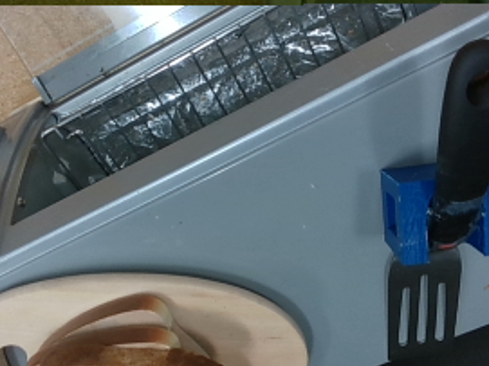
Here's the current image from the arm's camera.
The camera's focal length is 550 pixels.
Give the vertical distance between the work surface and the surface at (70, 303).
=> About 1.7 cm.
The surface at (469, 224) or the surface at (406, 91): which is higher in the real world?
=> The surface at (469, 224).
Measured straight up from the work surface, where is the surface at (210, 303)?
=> About 1.8 cm.
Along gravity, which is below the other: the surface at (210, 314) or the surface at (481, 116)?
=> The surface at (210, 314).
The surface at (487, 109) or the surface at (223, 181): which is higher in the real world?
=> The surface at (487, 109).
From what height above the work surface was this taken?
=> About 25.8 cm.
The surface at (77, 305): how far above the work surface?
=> About 1.8 cm.
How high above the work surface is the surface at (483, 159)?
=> About 5.7 cm.
